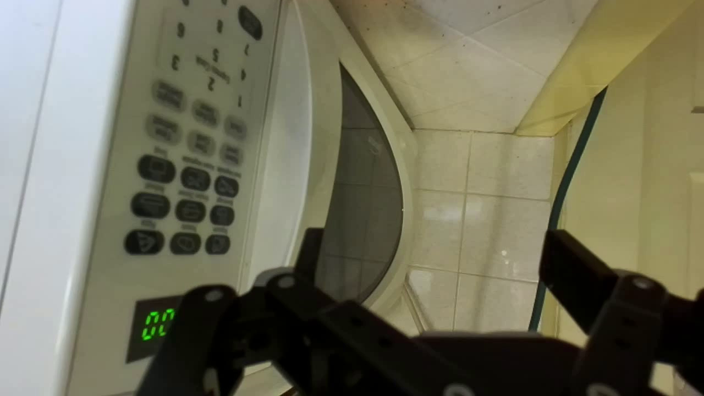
depth at point <145, 238> = 133 millimeters
3D distance between point <372, 34> and point <97, 240> = 264 millimeters
measured depth of point <15, 91> = 126 millimeters
point <145, 238>–point <380, 17> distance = 237 millimeters
point-to-point distance point <544, 349>–point <8, 239> = 149 millimeters
point <372, 34> depth from viewpoint = 321 millimeters
distance camera to point <544, 349> = 92 millimeters
nearer item, point <97, 240> vs point <380, 17> = Point <97, 240>
